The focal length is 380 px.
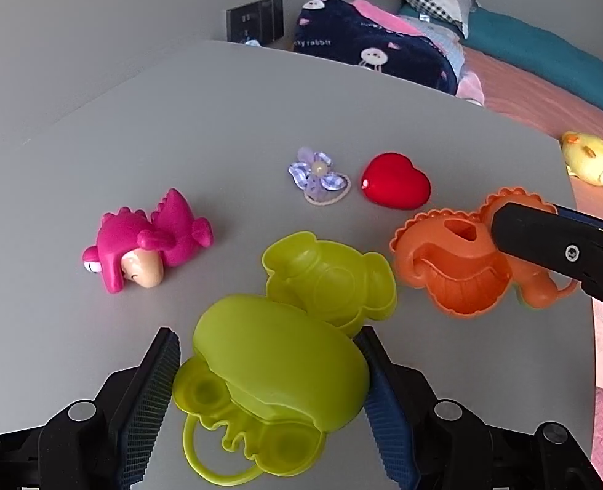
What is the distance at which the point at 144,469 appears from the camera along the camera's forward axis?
0.07 metres

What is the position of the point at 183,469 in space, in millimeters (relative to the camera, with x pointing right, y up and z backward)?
(-47, -92, -131)

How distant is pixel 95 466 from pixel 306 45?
685 millimetres

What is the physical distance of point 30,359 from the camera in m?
0.15

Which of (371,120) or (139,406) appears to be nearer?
(139,406)

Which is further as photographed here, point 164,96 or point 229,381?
point 164,96

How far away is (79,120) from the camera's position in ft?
1.03

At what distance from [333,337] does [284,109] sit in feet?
0.93

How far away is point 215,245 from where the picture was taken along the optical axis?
0.22 metres

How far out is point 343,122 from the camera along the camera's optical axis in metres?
0.33

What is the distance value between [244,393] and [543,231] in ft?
0.35

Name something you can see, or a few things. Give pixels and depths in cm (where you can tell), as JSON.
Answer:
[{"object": "yellow-green plastic toy mold", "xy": [272, 383], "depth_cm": 9.0}, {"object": "pink dinosaur toy", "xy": [143, 247], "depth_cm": 16.5}, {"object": "purple flower hair tie", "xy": [319, 173]}, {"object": "red heart", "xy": [395, 180], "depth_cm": 24.0}]

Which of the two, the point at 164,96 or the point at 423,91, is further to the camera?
the point at 423,91

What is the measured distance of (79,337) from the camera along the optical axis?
0.17 meters

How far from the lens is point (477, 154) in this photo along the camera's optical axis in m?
0.32

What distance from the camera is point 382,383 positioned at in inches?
3.55

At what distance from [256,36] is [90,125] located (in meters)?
0.39

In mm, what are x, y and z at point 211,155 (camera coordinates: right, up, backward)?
(-67, 69, -279)
